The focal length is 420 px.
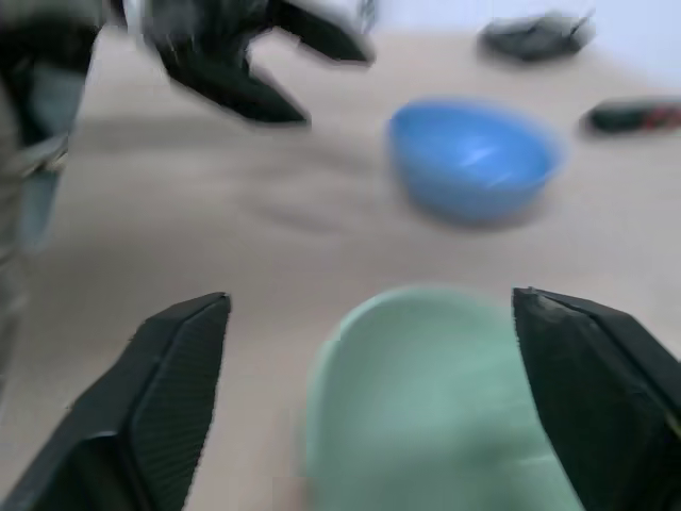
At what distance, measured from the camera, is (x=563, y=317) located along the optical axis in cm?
7.8

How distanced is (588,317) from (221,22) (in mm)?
233

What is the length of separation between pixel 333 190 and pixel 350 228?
44 millimetres

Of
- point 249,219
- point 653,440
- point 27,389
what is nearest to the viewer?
point 653,440

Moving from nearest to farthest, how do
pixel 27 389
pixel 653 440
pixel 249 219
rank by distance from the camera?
pixel 653 440
pixel 27 389
pixel 249 219

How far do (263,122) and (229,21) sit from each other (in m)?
0.060

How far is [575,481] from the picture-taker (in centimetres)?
7.4

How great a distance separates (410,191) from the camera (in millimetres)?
327

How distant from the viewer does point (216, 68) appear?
220 mm

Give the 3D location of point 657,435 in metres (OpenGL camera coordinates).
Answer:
(0.044, -0.025, -0.057)

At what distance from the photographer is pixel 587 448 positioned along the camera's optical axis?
70mm

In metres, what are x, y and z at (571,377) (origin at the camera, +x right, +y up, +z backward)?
(0.042, -0.022, -0.074)

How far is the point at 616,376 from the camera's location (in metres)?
0.063

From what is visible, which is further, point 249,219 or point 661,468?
point 249,219

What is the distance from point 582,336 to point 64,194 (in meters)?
0.353

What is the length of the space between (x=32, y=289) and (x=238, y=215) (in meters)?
0.135

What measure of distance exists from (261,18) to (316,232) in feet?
0.455

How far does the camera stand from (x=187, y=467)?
7.2 cm

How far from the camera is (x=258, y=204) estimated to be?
1.030 ft

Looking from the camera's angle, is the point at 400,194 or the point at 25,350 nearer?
the point at 25,350

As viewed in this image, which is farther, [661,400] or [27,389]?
[27,389]

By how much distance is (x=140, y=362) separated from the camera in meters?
0.065

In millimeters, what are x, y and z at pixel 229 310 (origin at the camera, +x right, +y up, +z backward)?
(-26, -13, -103)
